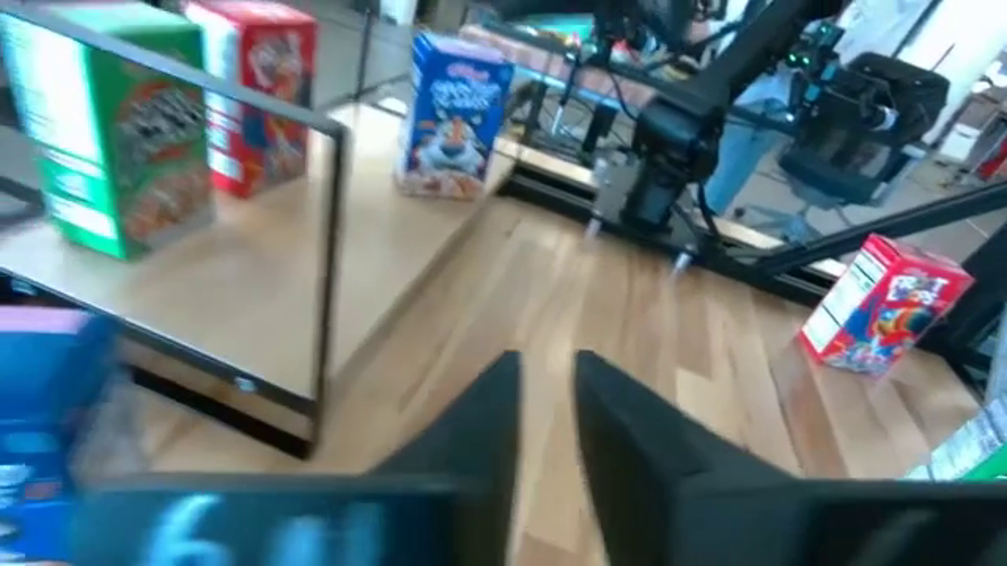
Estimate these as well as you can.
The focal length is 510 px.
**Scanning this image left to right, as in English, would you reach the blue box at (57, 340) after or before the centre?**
before

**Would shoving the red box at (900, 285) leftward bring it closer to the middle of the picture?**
yes

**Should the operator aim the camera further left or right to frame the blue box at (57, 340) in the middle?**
left

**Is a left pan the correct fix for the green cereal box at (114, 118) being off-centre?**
yes

